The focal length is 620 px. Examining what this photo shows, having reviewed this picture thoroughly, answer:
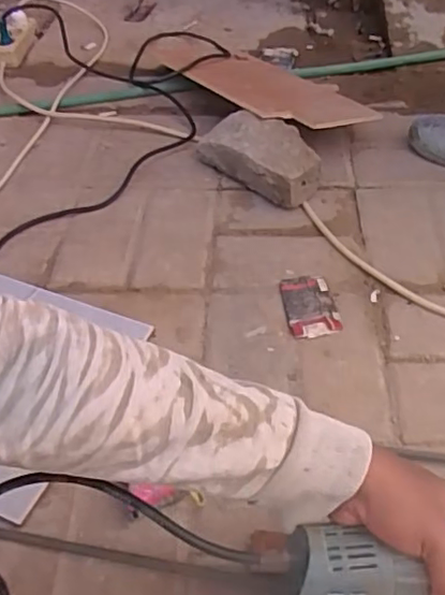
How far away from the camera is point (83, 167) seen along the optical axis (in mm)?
1041

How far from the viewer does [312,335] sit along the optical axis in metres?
0.77

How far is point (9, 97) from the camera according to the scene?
1.18m

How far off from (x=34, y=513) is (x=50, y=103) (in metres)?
0.79

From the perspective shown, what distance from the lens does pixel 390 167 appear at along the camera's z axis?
39.10 inches

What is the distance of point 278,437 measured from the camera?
1.407 feet

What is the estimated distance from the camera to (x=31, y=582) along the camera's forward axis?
1.990ft

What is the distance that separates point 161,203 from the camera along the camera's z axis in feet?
3.15

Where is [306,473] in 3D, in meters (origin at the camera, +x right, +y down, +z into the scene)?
(0.059, 0.116, 0.439)

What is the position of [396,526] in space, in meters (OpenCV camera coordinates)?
(0.117, 0.148, 0.427)

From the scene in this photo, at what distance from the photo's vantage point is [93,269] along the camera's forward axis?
878 millimetres

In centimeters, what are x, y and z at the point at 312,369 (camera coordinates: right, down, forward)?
(10.8, 7.9, 74.0)

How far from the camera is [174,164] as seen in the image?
3.411 ft
